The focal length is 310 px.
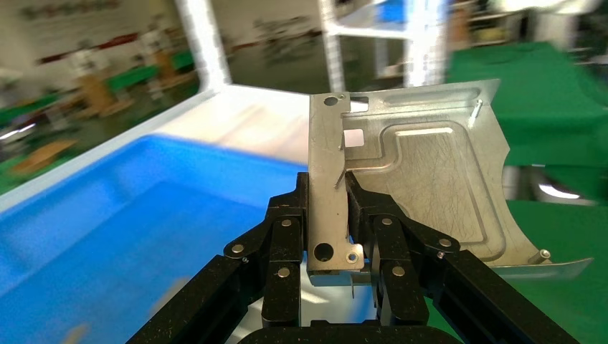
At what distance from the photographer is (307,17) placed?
4.779 m

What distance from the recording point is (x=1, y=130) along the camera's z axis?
9.642 feet
